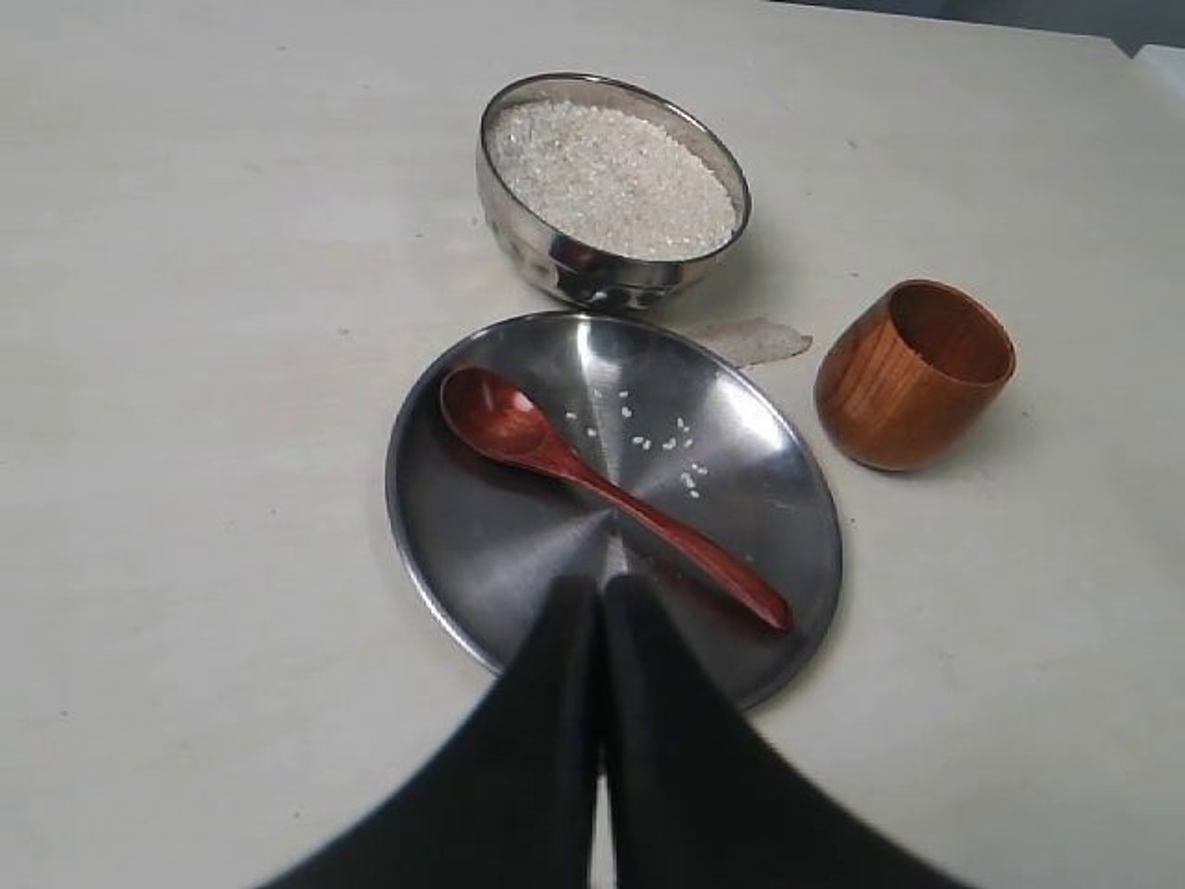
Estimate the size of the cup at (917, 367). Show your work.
True size ≈ 9.9 cm
Edges: (838, 447), (981, 304)
Size in pixels = sqrt((981 - 838)^2 + (447 - 304)^2) = 202 px
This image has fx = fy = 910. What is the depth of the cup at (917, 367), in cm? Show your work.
Depth = focal length * true size / size in pixels = 910 * 9.9 / 202 = 44.6 cm
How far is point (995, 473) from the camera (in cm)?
49.9
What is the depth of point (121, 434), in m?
0.35
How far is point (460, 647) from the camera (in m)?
0.34
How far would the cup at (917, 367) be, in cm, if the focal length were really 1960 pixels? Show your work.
Depth = focal length * true size / size in pixels = 1960 * 9.9 / 202 = 96.1 cm
